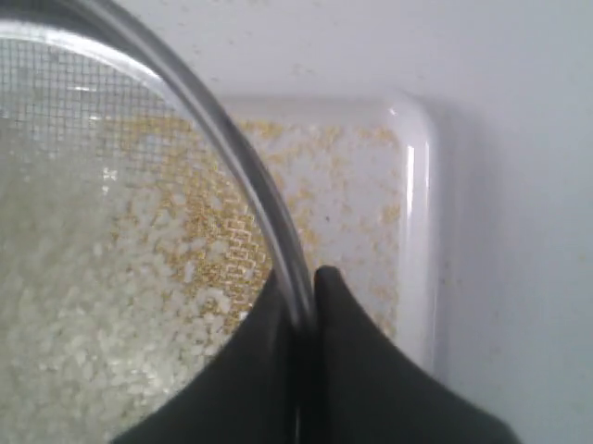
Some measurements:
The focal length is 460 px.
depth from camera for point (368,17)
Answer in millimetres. 233mm
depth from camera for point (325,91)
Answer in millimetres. 230mm
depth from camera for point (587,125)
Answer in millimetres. 222mm
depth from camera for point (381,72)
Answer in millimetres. 230mm
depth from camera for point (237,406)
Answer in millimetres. 67mm
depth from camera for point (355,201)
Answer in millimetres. 229mm
